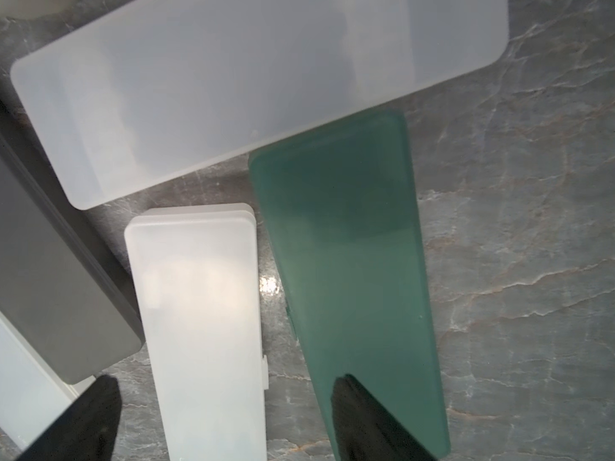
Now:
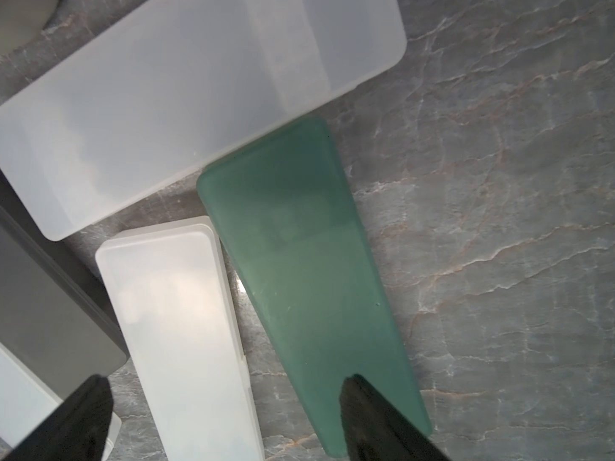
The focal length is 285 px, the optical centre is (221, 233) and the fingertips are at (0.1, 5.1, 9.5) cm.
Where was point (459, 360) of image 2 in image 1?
[480, 382]
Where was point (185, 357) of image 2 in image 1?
[205, 350]
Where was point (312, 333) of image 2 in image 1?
[345, 339]
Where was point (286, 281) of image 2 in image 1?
[327, 282]
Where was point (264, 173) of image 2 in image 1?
[326, 164]
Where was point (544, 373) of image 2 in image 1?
[561, 404]
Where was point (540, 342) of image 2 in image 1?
[564, 373]
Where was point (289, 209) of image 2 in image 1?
[345, 207]
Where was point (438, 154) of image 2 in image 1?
[500, 169]
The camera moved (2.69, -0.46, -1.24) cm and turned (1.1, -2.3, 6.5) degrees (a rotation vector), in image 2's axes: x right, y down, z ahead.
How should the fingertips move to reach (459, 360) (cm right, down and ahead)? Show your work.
In image 1: (480, 382)
Lens distortion: small
Corrected for the turn = (480, 382) rotated by (-1.1, 2.3, -6.5) degrees = (521, 363)
Disparity in x = 521 - 459 = 62 px
Pixels from centre = 521 - 221 = 300 px
Depth = (focal length · move right - pixels from centre · move ahead) / disparity = (285 · 2.69 - 300 · (-1.24)) / 62 = (766.65 - (-372)) / 62 = 1138.65 / 62 = 18.4 cm
Right of the camera ≈ 15.4 cm
Down from the camera ≈ 7.7 cm
Offset = (right, down, depth) - fingertips = (15.4, 7.7, 18.4) - (0.1, 5.1, 9.5) = (15.3, 2.6, 8.9) cm
Between the fingers? no
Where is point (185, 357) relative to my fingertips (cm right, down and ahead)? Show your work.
In image 1: (205, 350)
Lens distortion: small
Corrected for the turn = (205, 350) rotated by (-1.1, 2.3, -6.5) degrees = (230, 357)
Disparity in x = 230 - 185 = 45 px
Pixels from centre = 230 - 221 = 9 px
Depth = (focal length · move right - pixels from centre · move ahead) / disparity = (285 · 2.69 - 9 · (-1.24)) / 45 = (766.65 - (-11.16)) / 45 = 777.81 / 45 = 17.3 cm
Right of the camera ≈ -2.2 cm
Down from the camera ≈ 7.0 cm
Offset = (right, down, depth) - fingertips = (-2.2, 7.0, 17.3) - (0.1, 5.1, 9.5) = (-2.3, 1.9, 7.8) cm
Between the fingers? no
